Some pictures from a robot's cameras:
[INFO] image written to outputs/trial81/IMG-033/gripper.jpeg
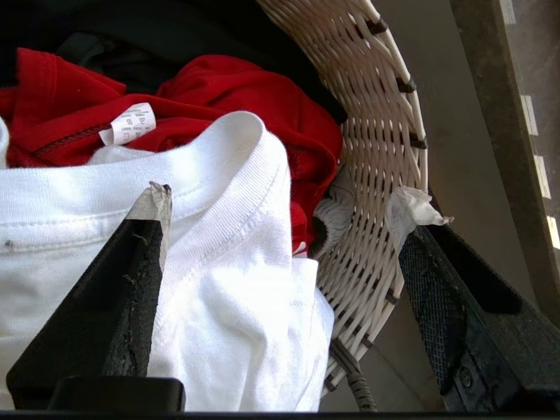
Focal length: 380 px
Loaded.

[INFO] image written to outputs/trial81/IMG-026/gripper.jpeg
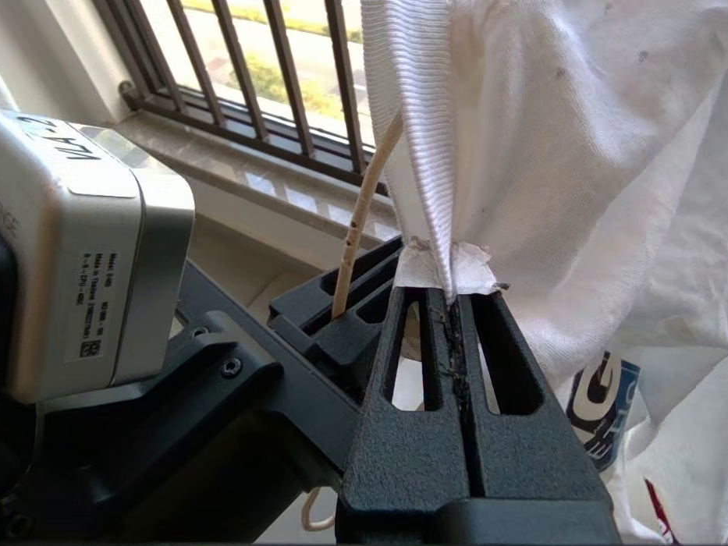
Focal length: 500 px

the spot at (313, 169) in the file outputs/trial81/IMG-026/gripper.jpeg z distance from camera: 103.3 centimetres
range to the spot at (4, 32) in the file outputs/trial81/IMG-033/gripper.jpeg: 16.5 centimetres
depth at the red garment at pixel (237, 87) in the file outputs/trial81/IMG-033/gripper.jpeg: 21.5 centimetres
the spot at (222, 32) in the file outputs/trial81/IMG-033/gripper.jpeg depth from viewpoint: 22.4 centimetres
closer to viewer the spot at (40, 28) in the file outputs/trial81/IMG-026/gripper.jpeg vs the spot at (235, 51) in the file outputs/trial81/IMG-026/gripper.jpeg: the spot at (235, 51) in the file outputs/trial81/IMG-026/gripper.jpeg
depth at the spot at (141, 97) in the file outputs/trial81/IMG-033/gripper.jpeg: 17.9 centimetres
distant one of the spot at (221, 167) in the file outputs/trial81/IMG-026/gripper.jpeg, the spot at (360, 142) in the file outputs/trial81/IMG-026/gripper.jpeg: the spot at (221, 167) in the file outputs/trial81/IMG-026/gripper.jpeg
